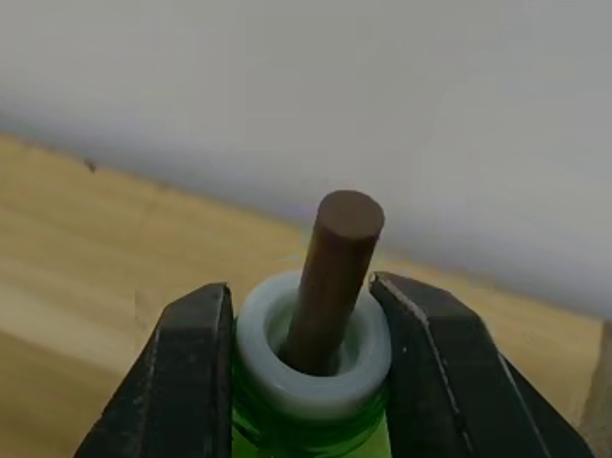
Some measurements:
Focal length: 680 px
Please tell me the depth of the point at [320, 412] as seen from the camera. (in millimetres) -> Approximately 82 millimetres.
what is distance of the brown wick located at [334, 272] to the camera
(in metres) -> About 0.077 metres.
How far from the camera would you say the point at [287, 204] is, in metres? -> That's 0.192 metres.
